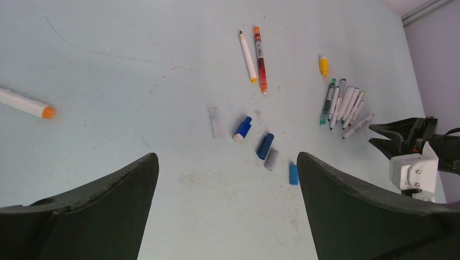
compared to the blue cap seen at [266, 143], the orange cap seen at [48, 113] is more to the left in this shot.
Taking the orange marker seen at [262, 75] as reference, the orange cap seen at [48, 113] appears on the left side in the photo.
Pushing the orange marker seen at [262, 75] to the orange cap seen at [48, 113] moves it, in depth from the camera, closer
